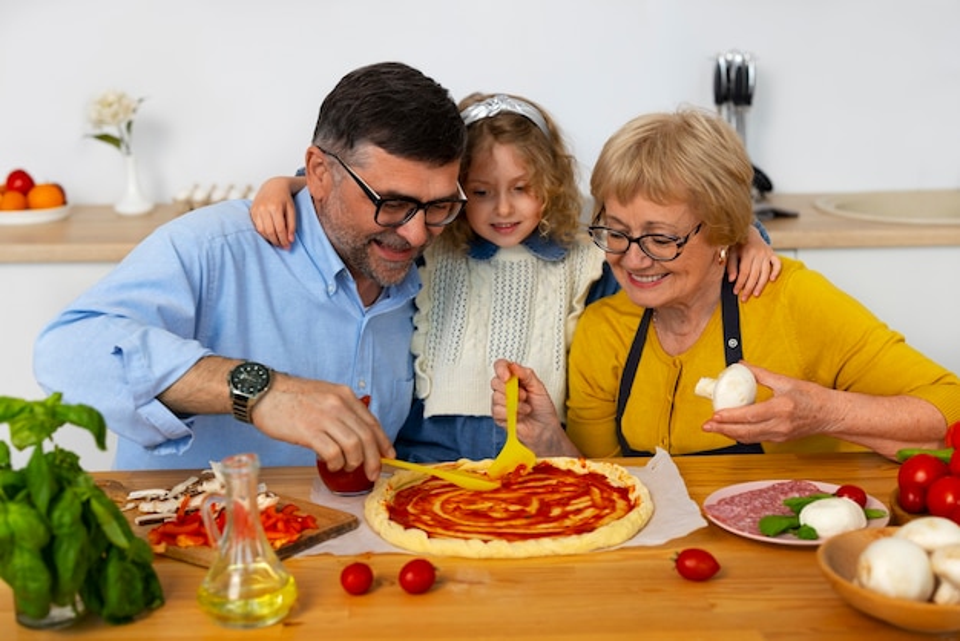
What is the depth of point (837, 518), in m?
1.628
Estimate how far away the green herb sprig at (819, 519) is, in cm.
165.1
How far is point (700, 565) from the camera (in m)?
1.526
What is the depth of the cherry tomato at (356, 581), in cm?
151.1
